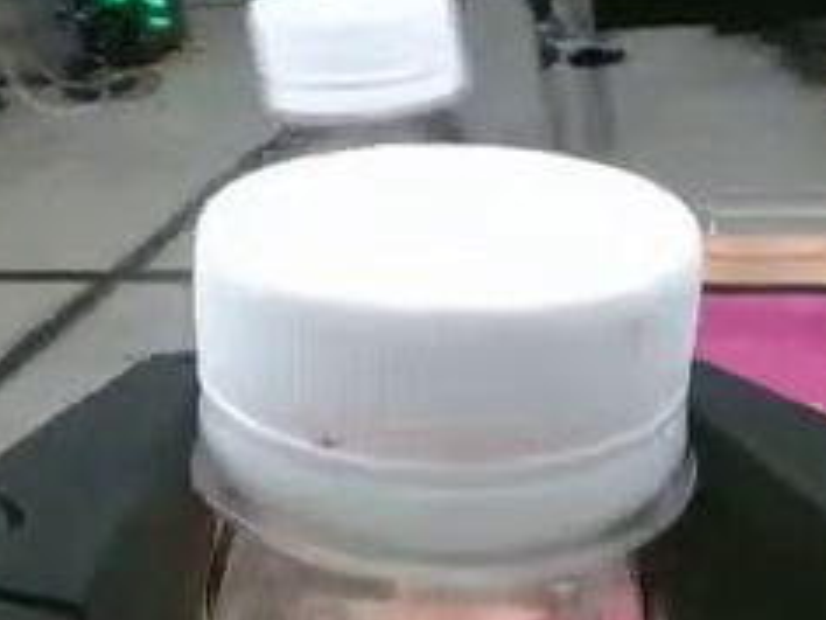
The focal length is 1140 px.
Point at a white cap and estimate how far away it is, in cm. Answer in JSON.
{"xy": [446, 285], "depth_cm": 7.8}
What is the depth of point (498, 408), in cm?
7.8
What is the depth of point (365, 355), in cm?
7.9
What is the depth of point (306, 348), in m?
0.080
